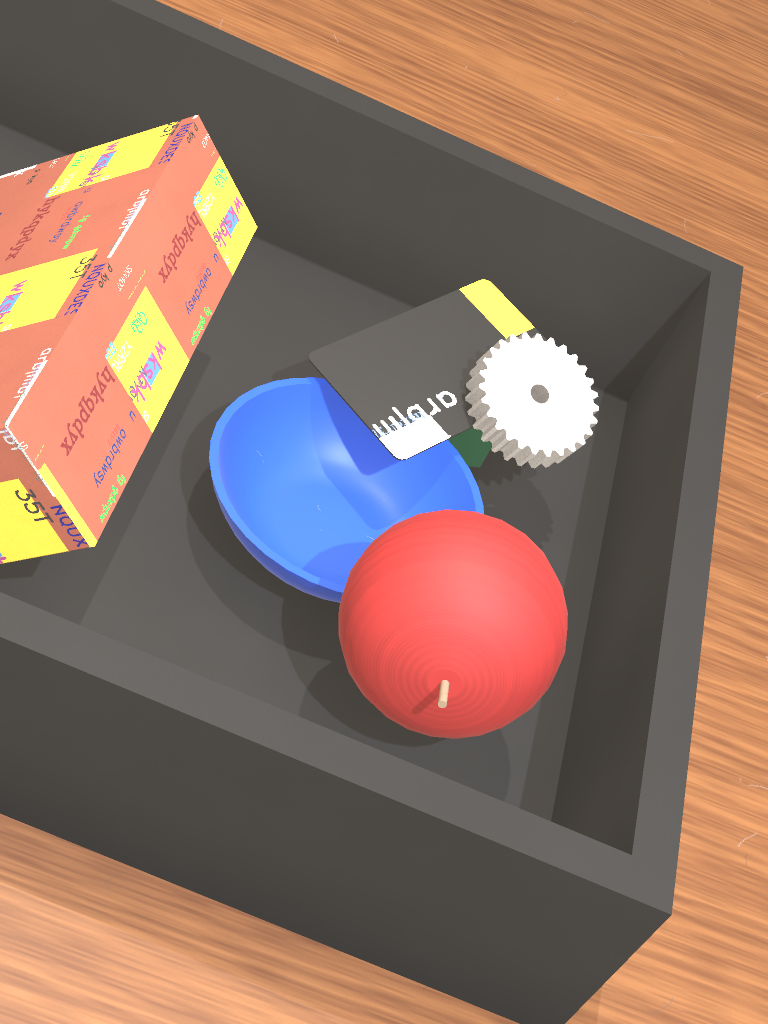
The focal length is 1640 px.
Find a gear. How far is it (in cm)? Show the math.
Pixel: (532, 400)
Edges: (485, 353), (579, 447)
Size in the image = √((579 - 485)² + (447 - 353)²) = 133 px
Actual size ≈ 4.6 cm
Depth = focal length × actual size / size in the image = 1640 × 4.6 / 133 = 56.7 cm
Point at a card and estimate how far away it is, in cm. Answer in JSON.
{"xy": [420, 366], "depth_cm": 58.1}
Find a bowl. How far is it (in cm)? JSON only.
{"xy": [321, 482], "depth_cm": 57.8}
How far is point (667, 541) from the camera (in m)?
0.53
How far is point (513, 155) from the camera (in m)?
0.77
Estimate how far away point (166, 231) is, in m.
0.51
